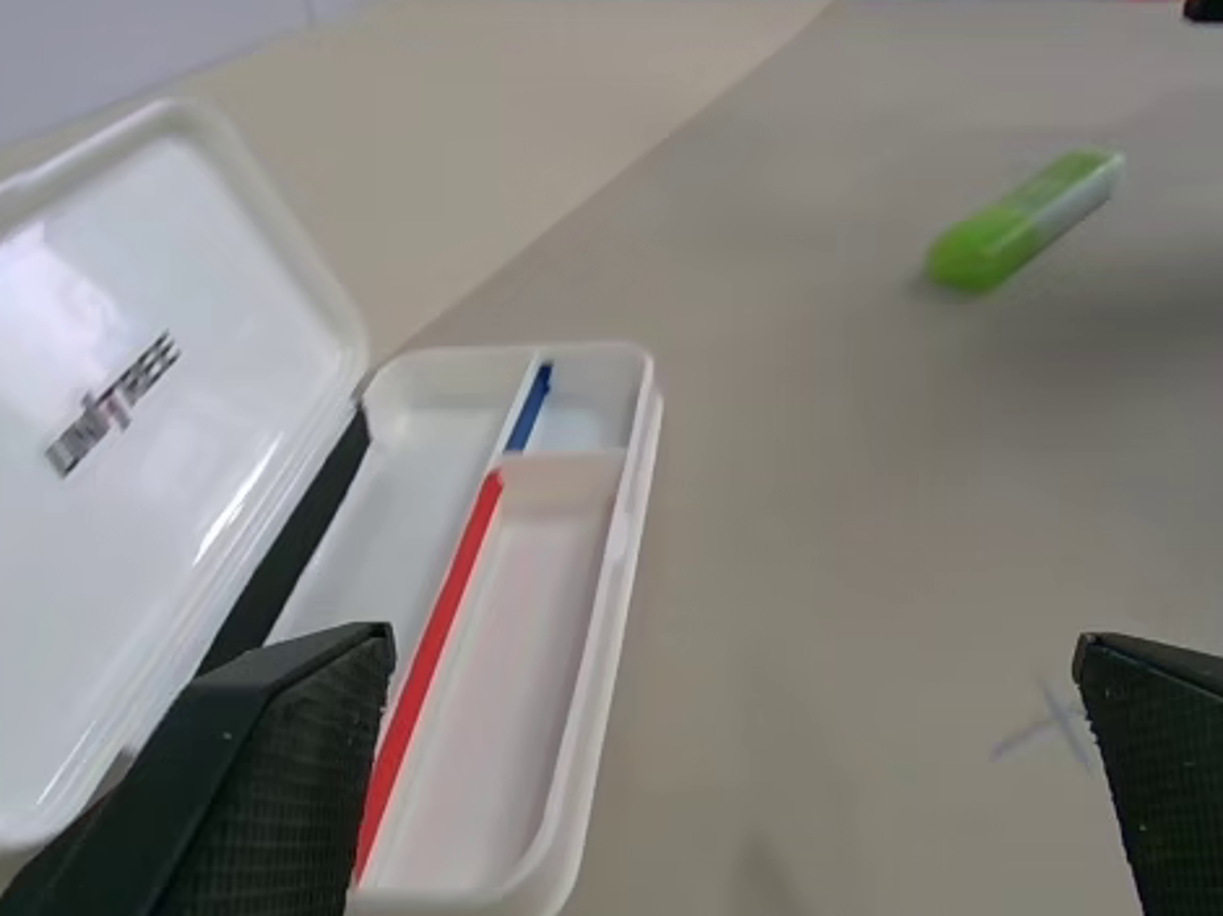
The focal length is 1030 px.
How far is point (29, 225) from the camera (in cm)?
19.6
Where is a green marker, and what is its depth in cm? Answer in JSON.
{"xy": [1000, 238], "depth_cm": 34.2}
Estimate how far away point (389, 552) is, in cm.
24.8
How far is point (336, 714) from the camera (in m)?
0.09
